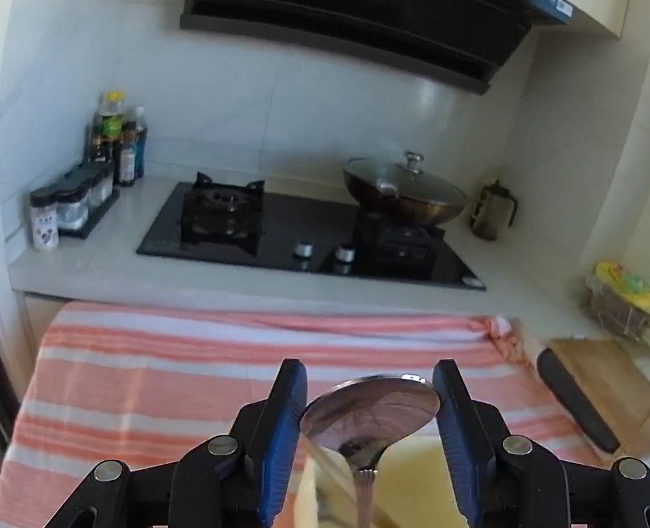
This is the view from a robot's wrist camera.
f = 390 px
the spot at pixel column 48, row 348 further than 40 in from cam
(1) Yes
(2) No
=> 2
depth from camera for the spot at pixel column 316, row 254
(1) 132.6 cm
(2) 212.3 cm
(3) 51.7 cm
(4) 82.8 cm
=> 4
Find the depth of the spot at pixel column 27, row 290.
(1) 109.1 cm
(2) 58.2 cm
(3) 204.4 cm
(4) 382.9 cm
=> 2
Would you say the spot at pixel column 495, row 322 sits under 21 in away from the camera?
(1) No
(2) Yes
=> 1
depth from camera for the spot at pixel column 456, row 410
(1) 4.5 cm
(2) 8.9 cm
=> 2
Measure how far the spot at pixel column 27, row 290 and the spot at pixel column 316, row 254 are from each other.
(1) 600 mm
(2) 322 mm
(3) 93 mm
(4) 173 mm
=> 1
